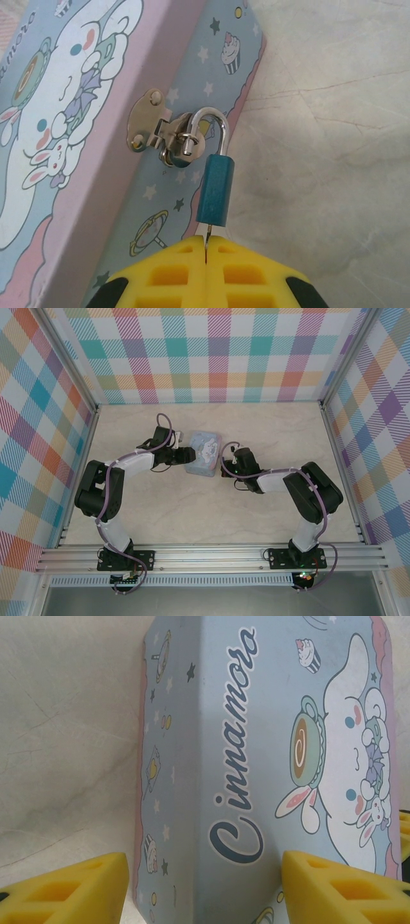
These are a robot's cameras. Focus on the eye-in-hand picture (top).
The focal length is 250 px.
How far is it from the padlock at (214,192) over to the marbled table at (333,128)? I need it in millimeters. 65 mm
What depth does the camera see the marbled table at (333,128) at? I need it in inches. 4.5 in
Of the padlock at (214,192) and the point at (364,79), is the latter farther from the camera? Yes
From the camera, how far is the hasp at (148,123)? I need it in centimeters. 8.5 cm
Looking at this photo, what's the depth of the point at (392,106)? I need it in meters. 0.105 m
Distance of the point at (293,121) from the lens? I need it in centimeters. 12.5 cm
